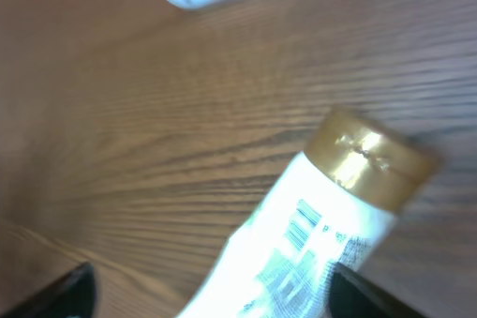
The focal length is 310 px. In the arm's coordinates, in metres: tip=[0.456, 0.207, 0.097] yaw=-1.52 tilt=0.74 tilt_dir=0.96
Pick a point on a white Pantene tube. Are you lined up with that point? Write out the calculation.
White Pantene tube: at (319, 224)
Going straight down, the gripper lands at: (284, 242)
Offset right in the picture: about 0.017 m
Offset up in the picture: about 0.011 m
Picture right, in the arm's axes = (cos(yaw), sin(yaw)) = (cos(-1.52), sin(-1.52)) = (0.051, -0.999)
Picture up, in the arm's axes = (-sin(yaw), cos(yaw)) = (0.999, 0.051)
Move = offset right * picture right + offset up * picture up = 0.017 * (0.051, -0.999) + 0.011 * (0.999, 0.051) = (0.012, -0.016) m
New position = tip + move = (0.456, 0.207) + (0.012, -0.016) = (0.468, 0.191) m
Distance to move = sqrt(0.012^2 + (-0.016)^2) = 0.02000 m
Lined up (within 0.02 m)? 0.02000 >= 0.02, so no
